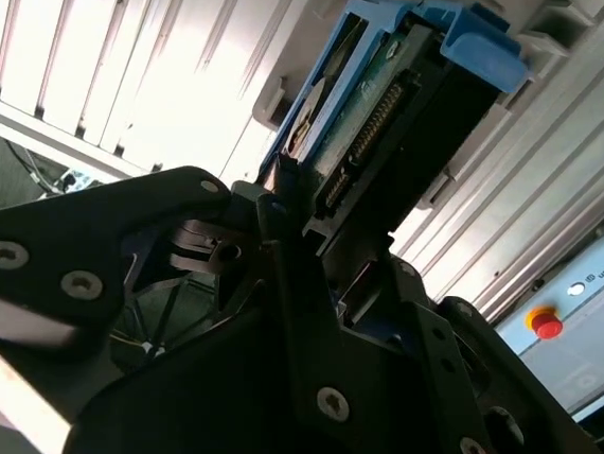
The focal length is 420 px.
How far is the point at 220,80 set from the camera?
1.261 feet

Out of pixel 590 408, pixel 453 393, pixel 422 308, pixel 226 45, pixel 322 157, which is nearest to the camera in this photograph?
pixel 453 393

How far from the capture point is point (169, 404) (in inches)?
2.38

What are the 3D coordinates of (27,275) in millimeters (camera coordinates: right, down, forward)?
(-43, 8, 65)

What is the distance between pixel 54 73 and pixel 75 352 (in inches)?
15.82

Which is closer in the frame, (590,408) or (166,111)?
(166,111)

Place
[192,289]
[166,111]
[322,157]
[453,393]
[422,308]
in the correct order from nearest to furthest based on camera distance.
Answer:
[453,393] → [422,308] → [322,157] → [166,111] → [192,289]

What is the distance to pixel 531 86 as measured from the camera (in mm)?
368

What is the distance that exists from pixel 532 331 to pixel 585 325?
2.59 inches

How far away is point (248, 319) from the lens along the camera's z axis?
0.083m

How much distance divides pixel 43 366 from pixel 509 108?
1.313ft

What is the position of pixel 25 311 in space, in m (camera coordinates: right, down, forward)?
(-0.041, 0.012, 0.061)

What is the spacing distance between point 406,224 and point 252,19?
0.258 meters

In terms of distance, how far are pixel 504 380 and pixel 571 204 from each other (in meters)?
0.433

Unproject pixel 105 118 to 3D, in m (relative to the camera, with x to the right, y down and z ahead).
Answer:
(-0.190, -0.105, 0.400)

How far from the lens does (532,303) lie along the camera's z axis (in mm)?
475

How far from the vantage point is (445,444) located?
0.069 metres

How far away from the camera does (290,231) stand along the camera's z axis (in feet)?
0.360

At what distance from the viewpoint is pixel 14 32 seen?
0.360 m

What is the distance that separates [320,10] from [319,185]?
0.917 ft

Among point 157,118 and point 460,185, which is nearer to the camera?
point 157,118

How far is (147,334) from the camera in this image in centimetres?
150.5
